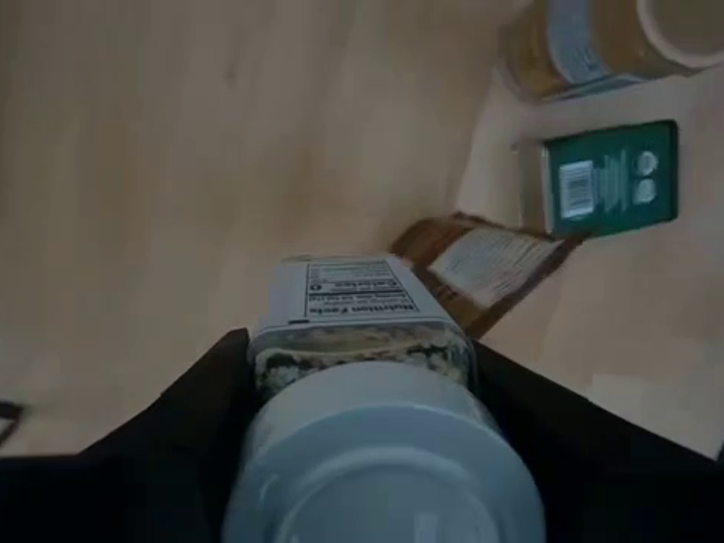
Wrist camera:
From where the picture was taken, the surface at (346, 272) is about 12.8 cm away.
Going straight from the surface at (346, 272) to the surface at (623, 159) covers 22.7 cm.
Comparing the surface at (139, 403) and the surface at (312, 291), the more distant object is the surface at (139, 403).
